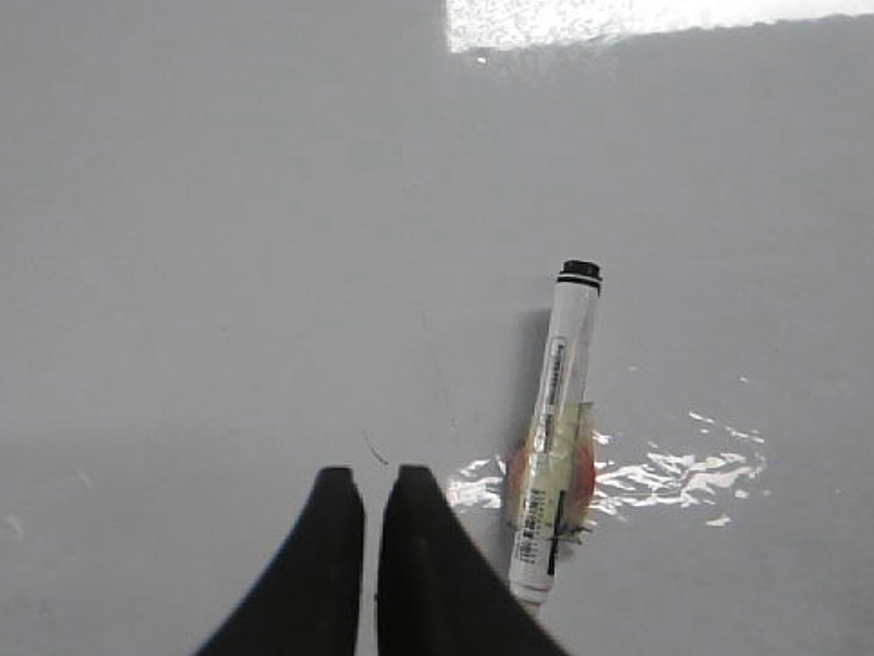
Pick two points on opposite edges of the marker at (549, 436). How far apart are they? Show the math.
Physical size ≈ 1.6 cm
Edges: (528, 433), (574, 440)
Size in pixels = √((574 - 528)² + (440 - 433)²) = 47 px
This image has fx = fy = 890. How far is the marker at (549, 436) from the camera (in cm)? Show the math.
Depth = focal length · physical size / size in pixels = 890 · 1.6 / 47 = 30.3 cm
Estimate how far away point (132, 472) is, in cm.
32.7
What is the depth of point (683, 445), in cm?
32.7
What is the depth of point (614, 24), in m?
0.360
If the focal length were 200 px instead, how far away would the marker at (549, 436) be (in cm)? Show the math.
Depth = focal length · physical size / size in pixels = 200 · 1.6 / 47 = 6.8 cm
